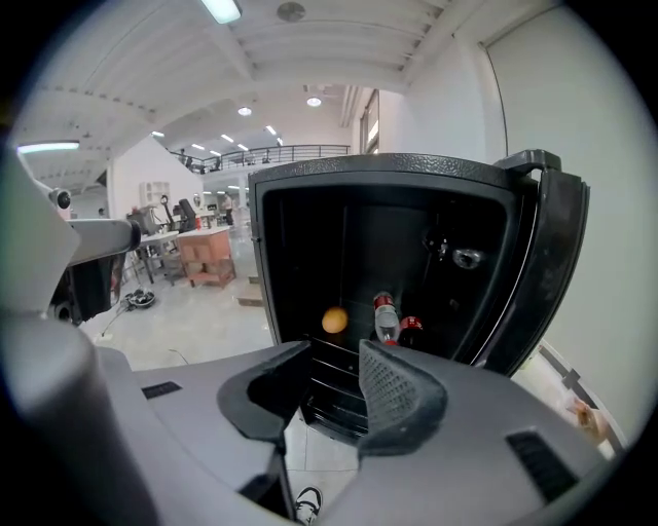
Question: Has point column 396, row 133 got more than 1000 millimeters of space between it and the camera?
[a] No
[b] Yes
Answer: b

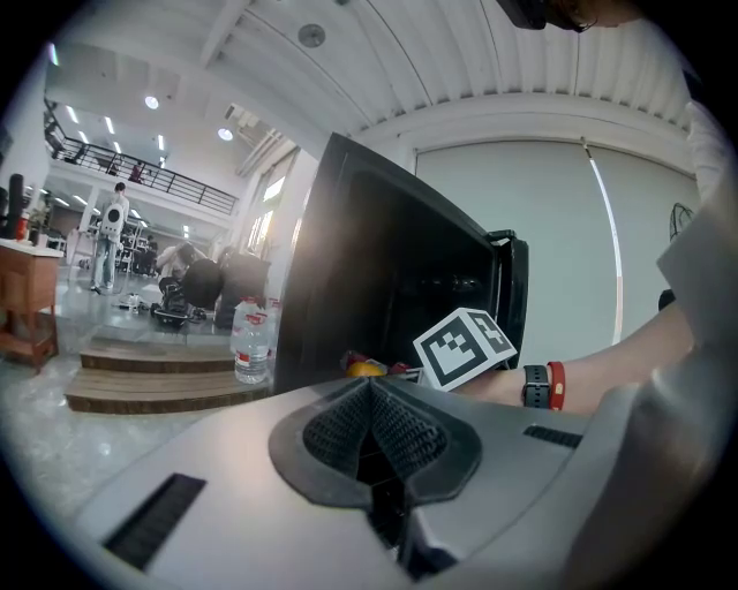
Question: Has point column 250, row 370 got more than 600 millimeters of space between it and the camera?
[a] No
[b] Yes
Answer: b

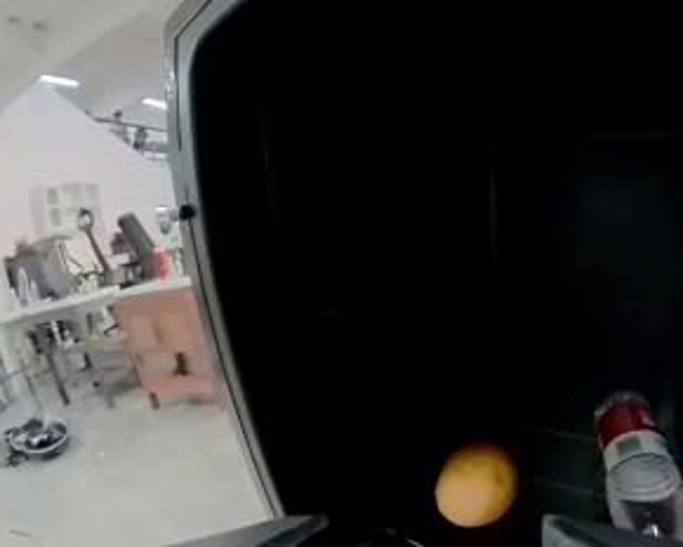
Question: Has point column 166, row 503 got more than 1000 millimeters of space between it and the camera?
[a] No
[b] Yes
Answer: b

